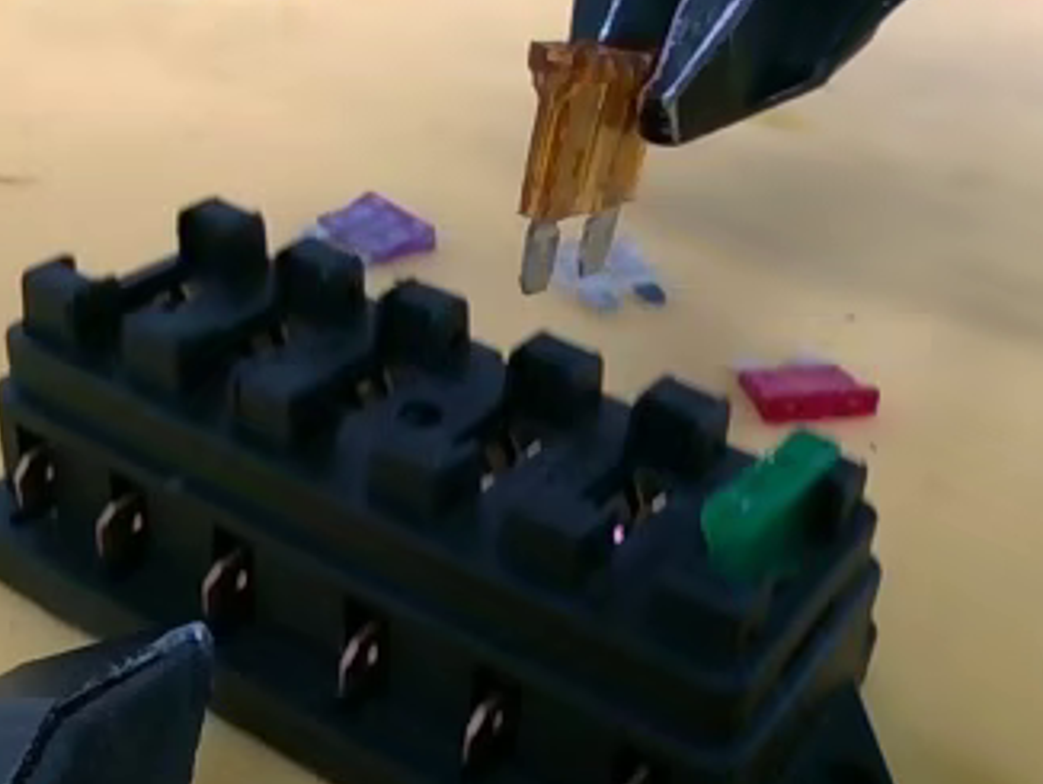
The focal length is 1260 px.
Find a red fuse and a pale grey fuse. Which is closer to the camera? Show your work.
Red fuse: at (804, 395), depth ~ 18.7 cm
Pale grey fuse: at (622, 286), depth ~ 21.6 cm
Comparison: 18.7 < 21.6
Answer: red fuse
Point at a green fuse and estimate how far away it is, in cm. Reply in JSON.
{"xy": [775, 494], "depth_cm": 11.0}
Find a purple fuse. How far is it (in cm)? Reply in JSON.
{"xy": [372, 228], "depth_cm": 21.6}
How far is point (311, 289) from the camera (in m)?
0.143
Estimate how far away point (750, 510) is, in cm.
10.8
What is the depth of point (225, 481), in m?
0.127
